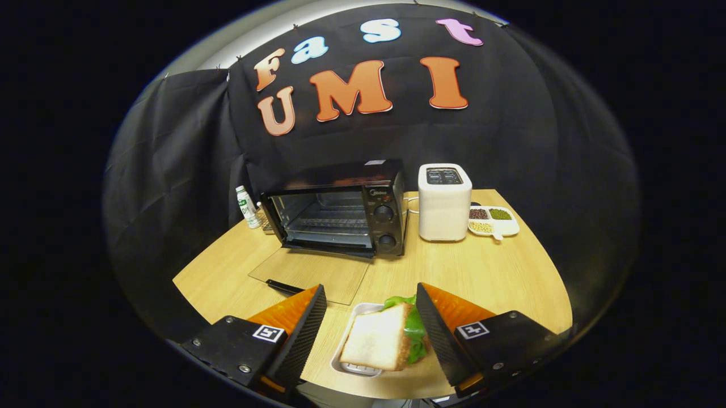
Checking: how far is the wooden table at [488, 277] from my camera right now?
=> 27.0 cm
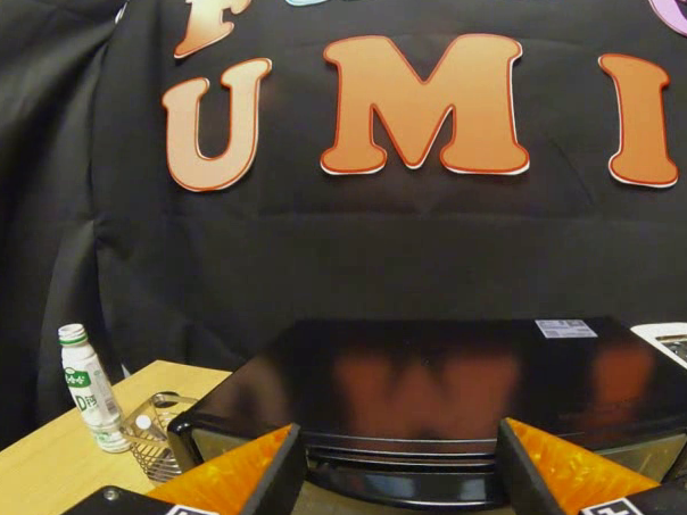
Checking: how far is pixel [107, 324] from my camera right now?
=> 76.2 cm
